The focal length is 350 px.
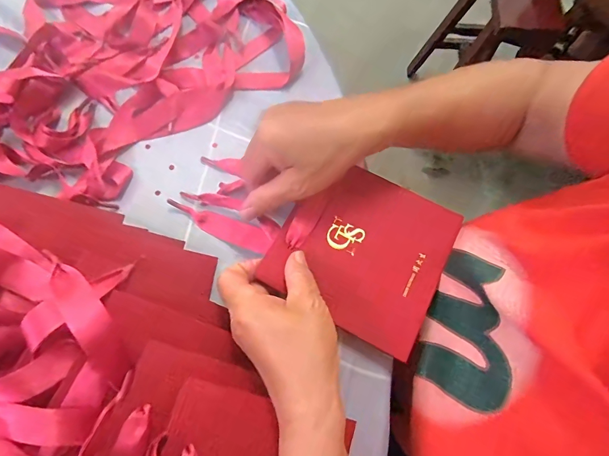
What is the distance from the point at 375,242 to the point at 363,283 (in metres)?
0.038

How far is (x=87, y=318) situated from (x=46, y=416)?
5.8 centimetres

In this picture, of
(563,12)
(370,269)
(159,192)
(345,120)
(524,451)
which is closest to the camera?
(524,451)

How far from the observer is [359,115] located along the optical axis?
0.261m

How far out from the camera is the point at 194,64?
372 mm

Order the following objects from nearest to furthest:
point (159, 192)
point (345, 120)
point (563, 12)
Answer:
1. point (345, 120)
2. point (159, 192)
3. point (563, 12)

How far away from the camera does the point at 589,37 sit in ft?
3.467

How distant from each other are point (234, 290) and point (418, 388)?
17.3 centimetres

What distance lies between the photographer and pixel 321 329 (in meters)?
0.233

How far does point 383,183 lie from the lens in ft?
1.047

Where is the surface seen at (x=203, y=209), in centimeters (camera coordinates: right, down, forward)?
(-9.5, -1.7, 32.5)

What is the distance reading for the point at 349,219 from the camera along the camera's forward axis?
30.7 centimetres

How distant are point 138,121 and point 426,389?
0.361m

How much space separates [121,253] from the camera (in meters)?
0.260

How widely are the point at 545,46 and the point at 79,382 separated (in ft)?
4.796

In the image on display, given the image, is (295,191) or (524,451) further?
(295,191)

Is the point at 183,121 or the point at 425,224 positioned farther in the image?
the point at 183,121

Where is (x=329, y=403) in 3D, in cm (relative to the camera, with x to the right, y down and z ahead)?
(1.5, 10.7, 21.2)

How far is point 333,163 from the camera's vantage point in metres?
0.263

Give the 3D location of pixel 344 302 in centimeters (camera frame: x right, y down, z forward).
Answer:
(3.3, 6.1, 28.5)

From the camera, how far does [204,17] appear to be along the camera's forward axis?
1.322 ft

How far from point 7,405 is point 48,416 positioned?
0.022m

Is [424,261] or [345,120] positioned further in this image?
[424,261]
